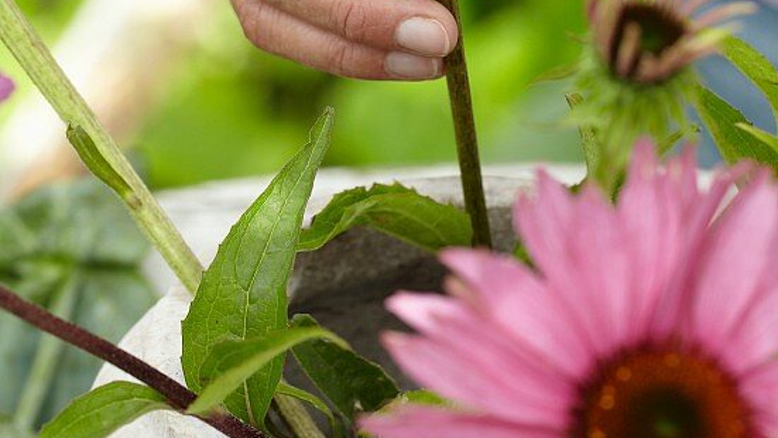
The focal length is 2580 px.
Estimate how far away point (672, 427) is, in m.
0.44
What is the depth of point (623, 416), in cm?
44.4
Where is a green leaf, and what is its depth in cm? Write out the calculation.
Location: (253, 279)
Edges: (229, 409), (328, 110)
Apparent size = √((328 − 229)² + (409 − 110)²) = 315 px
True size ≈ 6.8 cm
Distance = focal length × true size ÷ apparent size = 2580 × 6.8 ÷ 315 = 55.7 cm
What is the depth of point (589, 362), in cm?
44.2
